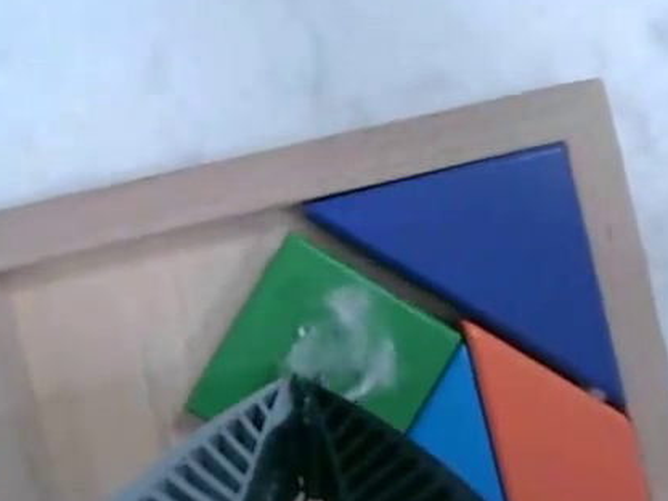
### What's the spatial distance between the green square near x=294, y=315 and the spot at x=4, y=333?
Approx. 0.046 meters.

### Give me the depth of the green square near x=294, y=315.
Approx. 0.117 meters.

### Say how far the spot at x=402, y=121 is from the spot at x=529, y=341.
Approx. 0.041 meters.

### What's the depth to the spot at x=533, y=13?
Approx. 0.124 meters.

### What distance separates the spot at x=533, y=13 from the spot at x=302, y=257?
Approx. 0.057 meters.

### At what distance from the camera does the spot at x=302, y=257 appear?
Approx. 0.116 meters.

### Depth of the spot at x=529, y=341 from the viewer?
Approx. 0.119 meters.

